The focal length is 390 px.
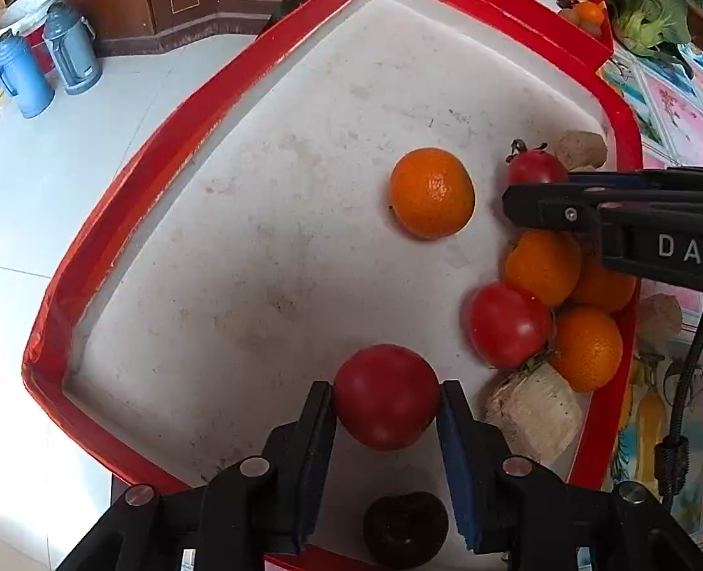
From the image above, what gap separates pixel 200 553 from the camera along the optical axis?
0.052m

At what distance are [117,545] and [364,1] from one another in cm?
28.4

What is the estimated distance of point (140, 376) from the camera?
0.396 feet

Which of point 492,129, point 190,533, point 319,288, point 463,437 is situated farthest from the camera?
point 492,129

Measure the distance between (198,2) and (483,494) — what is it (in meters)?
1.550

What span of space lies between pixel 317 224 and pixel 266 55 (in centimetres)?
8.3

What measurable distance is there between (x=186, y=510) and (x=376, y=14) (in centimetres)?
26.6

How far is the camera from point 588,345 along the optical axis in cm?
13.2

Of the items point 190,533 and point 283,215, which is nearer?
point 190,533

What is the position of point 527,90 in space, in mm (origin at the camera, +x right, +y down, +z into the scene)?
(112, -128, 214)

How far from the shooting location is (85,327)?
0.379 feet

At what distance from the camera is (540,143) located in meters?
0.199

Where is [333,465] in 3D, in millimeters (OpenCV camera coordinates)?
(-7, 62, 125)

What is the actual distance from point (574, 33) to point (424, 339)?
284 millimetres

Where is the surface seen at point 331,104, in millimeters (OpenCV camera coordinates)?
(-11, -87, 175)

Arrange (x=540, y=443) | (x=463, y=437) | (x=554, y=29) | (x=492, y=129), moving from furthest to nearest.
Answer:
(x=554, y=29), (x=492, y=129), (x=540, y=443), (x=463, y=437)

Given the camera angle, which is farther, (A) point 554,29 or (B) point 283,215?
(A) point 554,29

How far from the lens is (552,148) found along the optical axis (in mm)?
200

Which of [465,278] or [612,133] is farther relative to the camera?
[612,133]

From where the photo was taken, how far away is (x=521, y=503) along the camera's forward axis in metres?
0.063

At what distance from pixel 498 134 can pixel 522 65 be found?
0.279ft

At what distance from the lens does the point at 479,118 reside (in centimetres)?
19.4

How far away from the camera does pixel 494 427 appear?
9.0 cm
